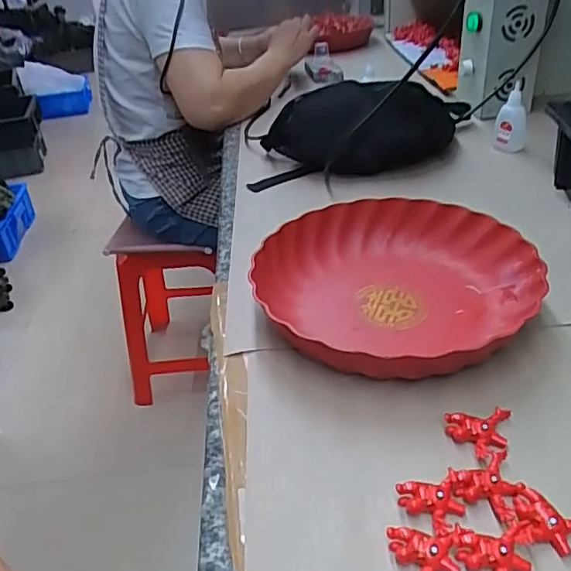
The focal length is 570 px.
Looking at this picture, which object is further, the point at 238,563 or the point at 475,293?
the point at 475,293

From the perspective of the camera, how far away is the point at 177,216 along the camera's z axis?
121.4cm

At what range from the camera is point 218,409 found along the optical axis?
44.5 centimetres

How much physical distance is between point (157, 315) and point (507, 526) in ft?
5.058

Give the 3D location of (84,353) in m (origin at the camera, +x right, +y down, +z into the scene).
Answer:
(-0.653, 0.223, 1.850)

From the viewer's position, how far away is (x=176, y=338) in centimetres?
177.9

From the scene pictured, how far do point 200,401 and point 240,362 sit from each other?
3.561 ft

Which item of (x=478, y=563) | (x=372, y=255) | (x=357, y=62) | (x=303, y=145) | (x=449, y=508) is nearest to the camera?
(x=478, y=563)

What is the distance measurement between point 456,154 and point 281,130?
269 millimetres

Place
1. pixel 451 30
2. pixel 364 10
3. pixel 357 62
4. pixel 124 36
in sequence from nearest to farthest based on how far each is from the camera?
1. pixel 124 36
2. pixel 451 30
3. pixel 357 62
4. pixel 364 10

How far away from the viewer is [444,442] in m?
0.394

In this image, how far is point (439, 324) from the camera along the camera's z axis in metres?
0.502

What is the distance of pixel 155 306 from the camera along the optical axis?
1749 millimetres

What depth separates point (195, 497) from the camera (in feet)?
5.638

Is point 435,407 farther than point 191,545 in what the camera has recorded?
No

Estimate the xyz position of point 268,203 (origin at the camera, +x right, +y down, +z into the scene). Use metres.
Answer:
(-0.023, -0.116, 0.802)

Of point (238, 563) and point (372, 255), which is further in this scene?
point (372, 255)

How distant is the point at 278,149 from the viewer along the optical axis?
2.830ft

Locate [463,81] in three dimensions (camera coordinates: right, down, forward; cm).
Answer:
(31.5, -36.2, 101.0)

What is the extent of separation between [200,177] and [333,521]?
3.151ft

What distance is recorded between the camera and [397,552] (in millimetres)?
325

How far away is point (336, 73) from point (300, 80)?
0.082 m

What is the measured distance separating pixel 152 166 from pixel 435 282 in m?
0.799
